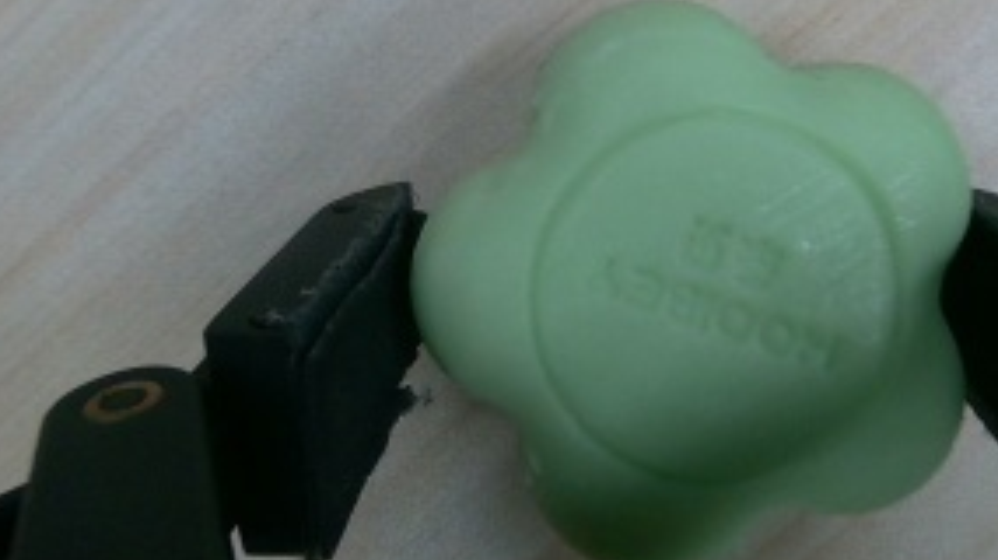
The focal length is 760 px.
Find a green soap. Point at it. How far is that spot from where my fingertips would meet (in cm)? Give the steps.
Where the fingertips would meet: pixel (670, 236), depth ≈ 11.4 cm
Green soap: pixel (681, 267), depth ≈ 6.8 cm
Ahead = object depth - fingertip depth = 6.8 - 11.4 = -4.6 cm
Right of the fingertips ≈ -0.3 cm
Down from the fingertips ≈ 0.0 cm
Distance = √(ahead² + right² + down²) = √((-4.6)² + (-0.3)² + 0.0²) = 4.6 cm
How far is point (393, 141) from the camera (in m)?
0.11
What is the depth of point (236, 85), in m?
0.11
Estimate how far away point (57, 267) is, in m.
0.11
